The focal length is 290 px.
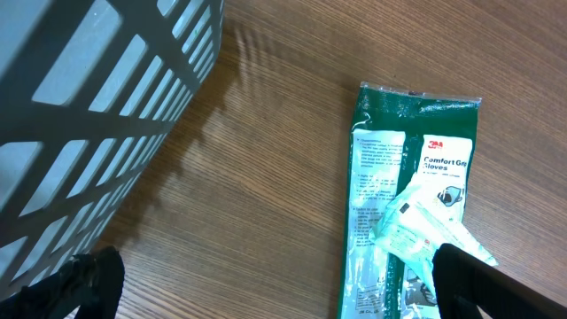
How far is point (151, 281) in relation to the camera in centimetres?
28.1

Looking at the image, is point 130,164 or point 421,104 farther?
point 421,104

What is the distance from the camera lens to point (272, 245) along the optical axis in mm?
292

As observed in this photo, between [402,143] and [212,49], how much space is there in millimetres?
198

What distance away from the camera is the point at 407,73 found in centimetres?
29.8

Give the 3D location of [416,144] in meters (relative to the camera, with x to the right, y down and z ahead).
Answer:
(0.132, -0.015, 0.287)

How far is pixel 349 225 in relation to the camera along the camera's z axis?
28.0 centimetres

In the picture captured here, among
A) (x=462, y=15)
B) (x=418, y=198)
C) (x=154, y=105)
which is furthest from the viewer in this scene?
(x=462, y=15)

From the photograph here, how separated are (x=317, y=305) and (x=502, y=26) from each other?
1.178 feet

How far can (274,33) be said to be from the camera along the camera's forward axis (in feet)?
0.93

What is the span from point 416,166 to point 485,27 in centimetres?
17.1

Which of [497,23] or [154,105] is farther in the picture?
[497,23]

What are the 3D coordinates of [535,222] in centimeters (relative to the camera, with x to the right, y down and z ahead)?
(28.7, 7.2, 32.6)

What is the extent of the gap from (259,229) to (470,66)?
28.3 cm

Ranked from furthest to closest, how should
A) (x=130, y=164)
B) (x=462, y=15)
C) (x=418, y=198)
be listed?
(x=462, y=15) → (x=418, y=198) → (x=130, y=164)

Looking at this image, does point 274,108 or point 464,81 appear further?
point 464,81

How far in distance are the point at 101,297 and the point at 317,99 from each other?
246mm

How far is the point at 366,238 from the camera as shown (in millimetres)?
279

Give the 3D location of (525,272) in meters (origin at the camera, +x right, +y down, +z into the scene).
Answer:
(0.278, 0.129, 0.328)

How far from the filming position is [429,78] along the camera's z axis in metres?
0.30

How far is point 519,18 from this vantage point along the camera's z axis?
30.9cm

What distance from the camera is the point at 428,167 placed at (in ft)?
0.94

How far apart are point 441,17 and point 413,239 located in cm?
23.1
